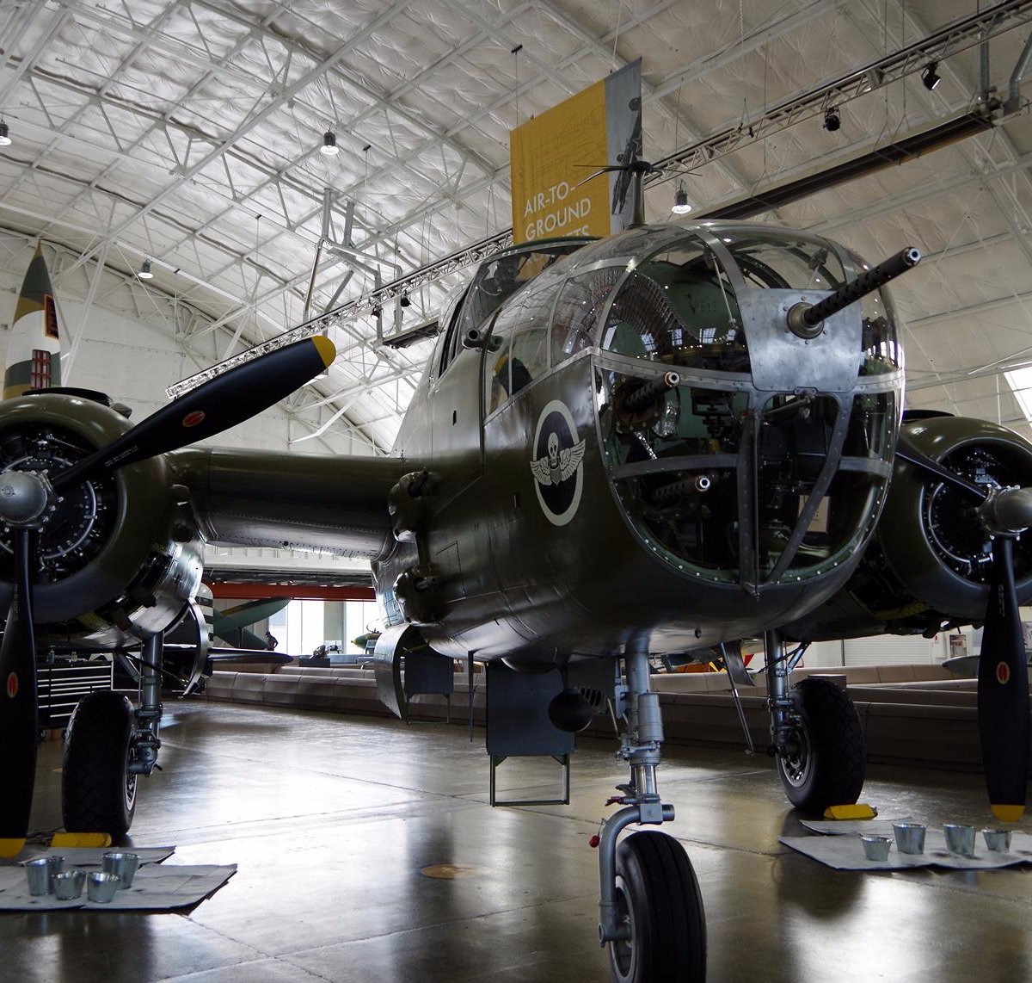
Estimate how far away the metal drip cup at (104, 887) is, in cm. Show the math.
Endpoints: (85, 885), (119, 885)
Real size ≈ 18.1 cm
Size in the image = 119 − 85 = 34 px
Focal length ≈ 1010 px
Distance from the camera = focal length × real size / size in the image = 1010 × 18.1 / 34 = 537.7 cm
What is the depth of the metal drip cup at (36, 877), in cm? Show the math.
Endpoints: (36, 858), (41, 897)
Real size ≈ 21.6 cm
Size in the image = √((41 − 36)² + (897 − 858)²) = 39 px
Distance from the camera = focal length × real size / size in the image = 1010 × 21.6 / 39 = 559.4 cm
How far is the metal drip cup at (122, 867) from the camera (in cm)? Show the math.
Endpoints: (120, 849), (120, 889)
Real size ≈ 22.3 cm
Size in the image = 889 − 849 = 40 px
Distance from the camera = focal length × real size / size in the image = 1010 × 22.3 / 40 = 563.1 cm
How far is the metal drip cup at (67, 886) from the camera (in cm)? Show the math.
Endpoints: (52, 884), (85, 884)
Real size ≈ 17.6 cm
Size in the image = 85 − 52 = 33 px
Distance from the camera = focal length × real size / size in the image = 1010 × 17.6 / 33 = 538.7 cm
